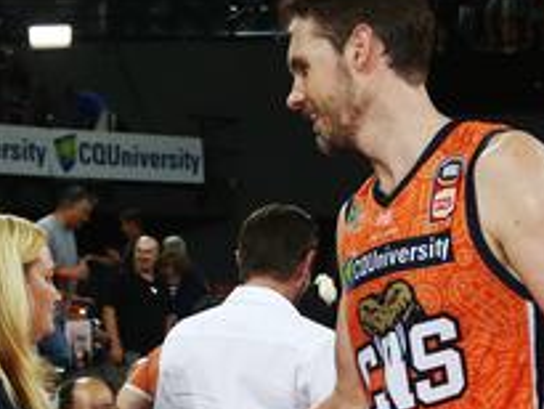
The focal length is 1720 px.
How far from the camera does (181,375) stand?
4.74 meters

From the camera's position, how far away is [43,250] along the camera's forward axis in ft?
13.2

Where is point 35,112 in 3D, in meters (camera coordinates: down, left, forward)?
(-1.03, 2.65, 19.27)

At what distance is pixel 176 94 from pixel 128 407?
1610cm

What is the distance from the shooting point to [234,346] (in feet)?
15.3

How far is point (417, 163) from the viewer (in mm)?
3006

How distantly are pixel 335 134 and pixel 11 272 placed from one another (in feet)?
3.23

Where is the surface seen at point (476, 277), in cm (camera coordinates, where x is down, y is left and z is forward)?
(12, -34, 284)

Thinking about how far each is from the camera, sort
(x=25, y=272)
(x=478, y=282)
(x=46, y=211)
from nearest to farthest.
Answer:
(x=478, y=282)
(x=25, y=272)
(x=46, y=211)

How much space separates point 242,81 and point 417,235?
18.5 m

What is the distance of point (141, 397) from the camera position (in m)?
5.48

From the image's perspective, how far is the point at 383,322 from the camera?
9.77 feet

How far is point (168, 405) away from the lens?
4.80 meters

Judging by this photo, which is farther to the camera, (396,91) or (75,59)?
(75,59)

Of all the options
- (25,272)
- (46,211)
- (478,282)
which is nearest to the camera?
(478,282)

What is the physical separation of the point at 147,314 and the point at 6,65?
937 centimetres

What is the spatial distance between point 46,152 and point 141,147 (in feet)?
5.16

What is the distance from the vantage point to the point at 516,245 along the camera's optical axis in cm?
278

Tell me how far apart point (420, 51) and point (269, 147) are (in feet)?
60.5

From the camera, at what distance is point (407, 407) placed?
2.95 m

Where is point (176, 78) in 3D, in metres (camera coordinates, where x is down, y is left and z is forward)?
(-1.56, 1.19, 21.41)

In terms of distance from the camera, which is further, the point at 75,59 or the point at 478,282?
the point at 75,59
